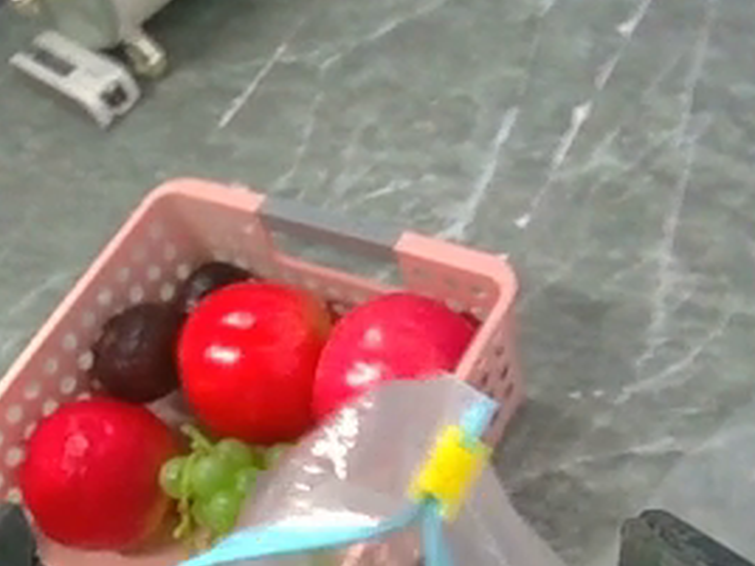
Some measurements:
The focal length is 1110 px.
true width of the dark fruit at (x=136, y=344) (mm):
42
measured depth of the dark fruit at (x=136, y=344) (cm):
53
